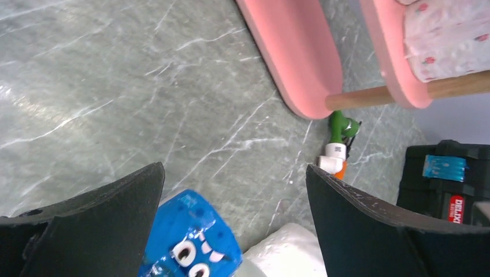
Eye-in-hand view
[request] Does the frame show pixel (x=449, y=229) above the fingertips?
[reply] No.
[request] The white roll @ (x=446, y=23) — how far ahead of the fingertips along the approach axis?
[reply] 18.0cm.
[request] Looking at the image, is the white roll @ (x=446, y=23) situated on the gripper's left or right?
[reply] Right.
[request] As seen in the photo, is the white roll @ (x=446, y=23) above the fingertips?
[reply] Yes.
